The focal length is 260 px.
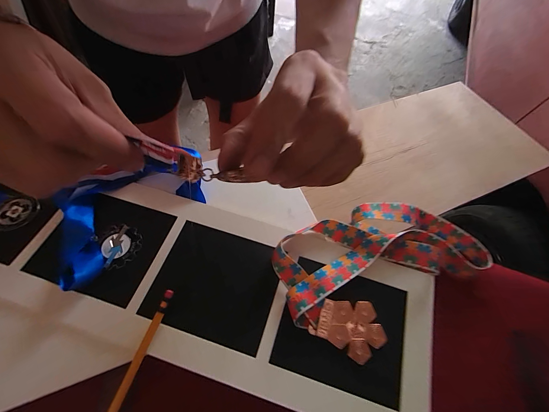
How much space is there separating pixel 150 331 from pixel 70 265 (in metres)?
0.10

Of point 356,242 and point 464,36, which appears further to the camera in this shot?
point 464,36

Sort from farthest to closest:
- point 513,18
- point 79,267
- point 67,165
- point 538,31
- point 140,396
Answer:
point 513,18 > point 538,31 > point 79,267 > point 140,396 > point 67,165

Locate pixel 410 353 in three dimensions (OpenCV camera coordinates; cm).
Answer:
(12.5, 13.6, 24.2)

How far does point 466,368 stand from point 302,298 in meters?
0.16

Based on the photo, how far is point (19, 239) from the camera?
10.81 inches

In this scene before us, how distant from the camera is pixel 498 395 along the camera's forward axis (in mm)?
222

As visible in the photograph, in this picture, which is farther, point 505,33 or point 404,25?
point 404,25

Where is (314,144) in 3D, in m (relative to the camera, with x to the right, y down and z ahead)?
(0.021, -0.032, 0.136)

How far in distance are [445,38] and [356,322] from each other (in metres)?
2.32

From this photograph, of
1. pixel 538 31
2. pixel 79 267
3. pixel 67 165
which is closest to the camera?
pixel 67 165

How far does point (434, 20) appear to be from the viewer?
193.6cm

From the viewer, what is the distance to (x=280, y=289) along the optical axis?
260mm

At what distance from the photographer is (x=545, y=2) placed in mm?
997

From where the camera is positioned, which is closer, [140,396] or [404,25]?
[140,396]

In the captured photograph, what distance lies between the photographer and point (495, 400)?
0.720ft

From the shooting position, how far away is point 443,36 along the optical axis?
184.3 cm

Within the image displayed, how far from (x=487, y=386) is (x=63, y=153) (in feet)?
1.15

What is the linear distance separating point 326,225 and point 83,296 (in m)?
0.25

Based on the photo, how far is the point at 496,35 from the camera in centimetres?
120.2

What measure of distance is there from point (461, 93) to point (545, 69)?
0.82 metres

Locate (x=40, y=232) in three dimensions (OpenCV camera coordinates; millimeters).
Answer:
(-247, 28, 277)

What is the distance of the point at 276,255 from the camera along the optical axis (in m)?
0.26
